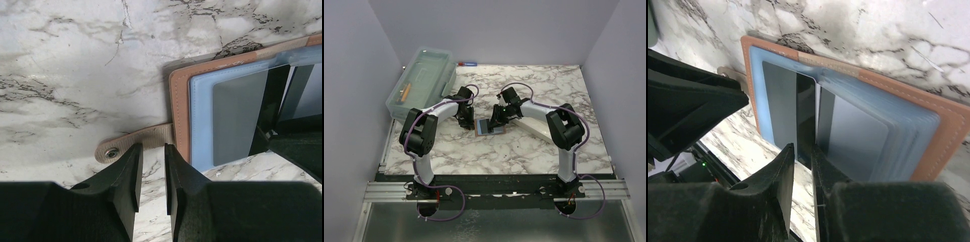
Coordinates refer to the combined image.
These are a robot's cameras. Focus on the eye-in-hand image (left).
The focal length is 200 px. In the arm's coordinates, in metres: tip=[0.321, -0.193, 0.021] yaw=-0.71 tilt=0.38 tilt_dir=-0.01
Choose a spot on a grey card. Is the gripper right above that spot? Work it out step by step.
Grey card: pixel (239, 118)
Going straight down, the gripper lands at: (152, 144)
Error right in the image ~ 0.065 m
Error up in the image ~ 0.019 m
Image right, in the arm's axes = (cos(yaw), sin(yaw)) = (cos(-0.71), sin(-0.71)) = (0.758, -0.652)
Image up, in the arm's axes = (-sin(yaw), cos(yaw)) = (0.652, 0.758)
Move = error right * image right + error up * image up = 0.065 * (0.758, -0.652) + 0.019 * (0.652, 0.758) = (0.062, -0.028) m
Goal = tip + move = (0.321, -0.193) + (0.062, -0.028) = (0.383, -0.221) m
Distance to move = sqrt(0.062**2 + (-0.028)**2) = 0.068 m
Lined up (within 0.02 m)? 0.068 >= 0.02, so no
